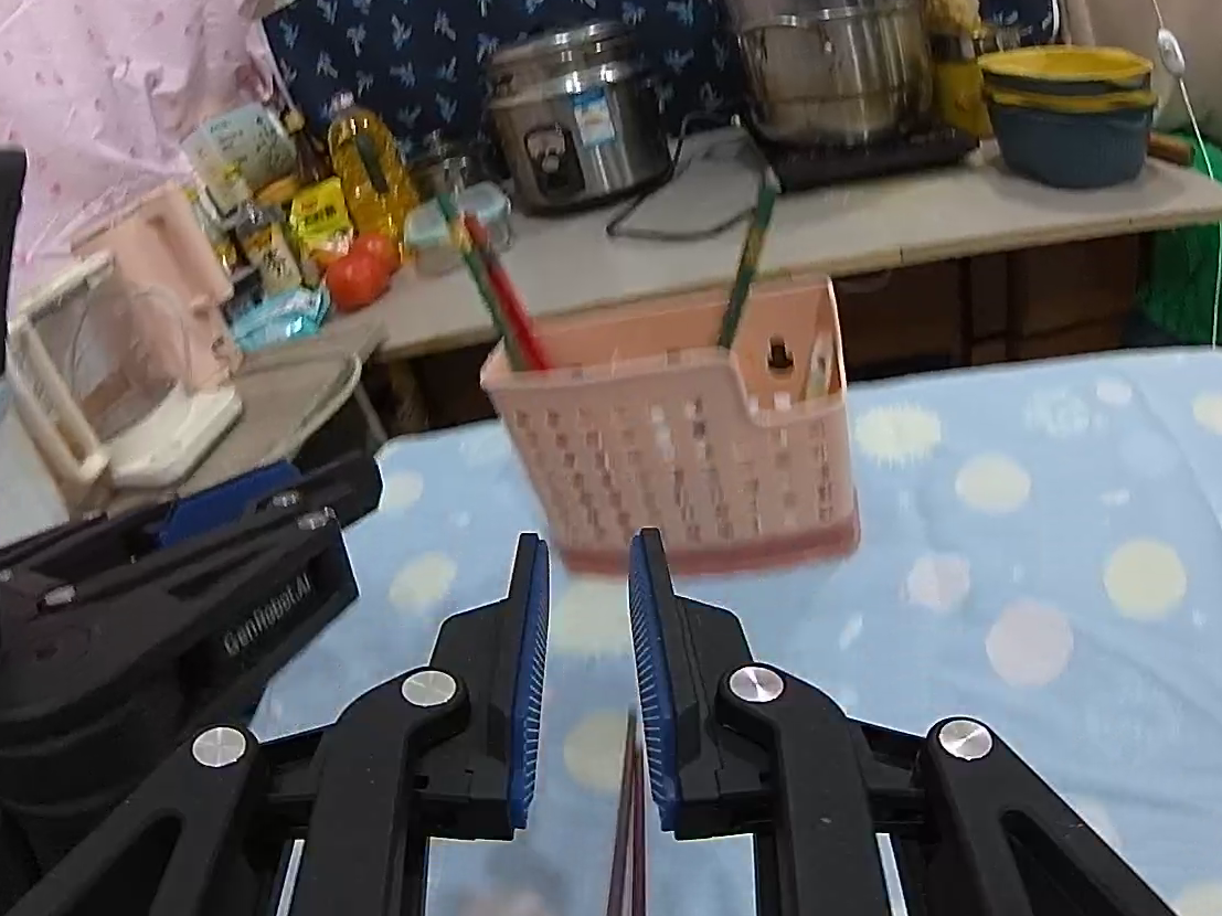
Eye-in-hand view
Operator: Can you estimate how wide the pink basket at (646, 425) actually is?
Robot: Width-wise, the pink basket at (646, 425) comes in at 180 millimeters.
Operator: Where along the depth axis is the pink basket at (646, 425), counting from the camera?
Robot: The pink basket at (646, 425) sits 347 millimeters from the camera.
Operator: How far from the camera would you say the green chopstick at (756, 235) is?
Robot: The z-distance from the camera to the green chopstick at (756, 235) is 292 millimeters.
